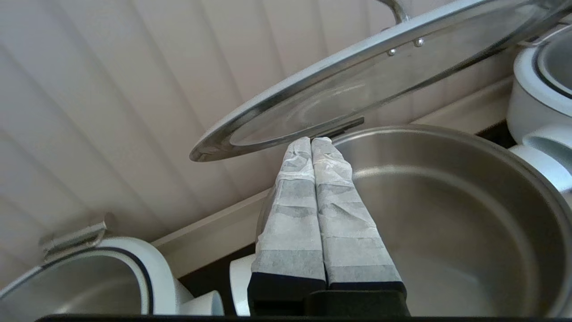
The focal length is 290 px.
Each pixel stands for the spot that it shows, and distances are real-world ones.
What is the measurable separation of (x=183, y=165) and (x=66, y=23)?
234mm

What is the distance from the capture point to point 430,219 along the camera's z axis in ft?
1.328

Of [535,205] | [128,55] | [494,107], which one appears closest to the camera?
[535,205]

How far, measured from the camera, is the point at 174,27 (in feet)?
1.193

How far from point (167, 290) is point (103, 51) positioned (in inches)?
11.72

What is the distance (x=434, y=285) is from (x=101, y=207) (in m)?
0.504

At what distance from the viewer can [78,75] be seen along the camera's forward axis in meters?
0.361

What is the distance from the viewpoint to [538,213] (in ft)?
0.981

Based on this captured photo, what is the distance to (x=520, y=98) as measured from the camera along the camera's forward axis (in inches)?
16.34

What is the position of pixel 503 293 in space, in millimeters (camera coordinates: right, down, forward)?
(236, 140, 311)

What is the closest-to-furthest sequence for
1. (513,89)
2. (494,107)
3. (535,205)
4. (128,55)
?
(535,205)
(128,55)
(513,89)
(494,107)

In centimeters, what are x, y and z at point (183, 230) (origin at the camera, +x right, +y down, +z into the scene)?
(-19.2, 12.4, 54.2)

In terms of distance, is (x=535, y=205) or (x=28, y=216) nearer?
(x=535, y=205)

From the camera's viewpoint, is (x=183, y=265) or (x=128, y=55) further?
(x=183, y=265)

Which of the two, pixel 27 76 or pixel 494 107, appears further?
pixel 494 107

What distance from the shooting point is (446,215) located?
40.2cm

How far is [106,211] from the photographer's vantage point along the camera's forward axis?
1.578ft

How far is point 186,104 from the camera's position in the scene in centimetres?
42.3

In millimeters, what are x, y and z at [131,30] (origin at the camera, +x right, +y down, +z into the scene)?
(-189, -162, 352)

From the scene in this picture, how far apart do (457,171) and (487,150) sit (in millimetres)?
56

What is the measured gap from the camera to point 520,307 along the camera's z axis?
0.283 m

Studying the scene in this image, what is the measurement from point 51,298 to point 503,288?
613 millimetres

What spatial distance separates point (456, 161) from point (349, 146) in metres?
0.149
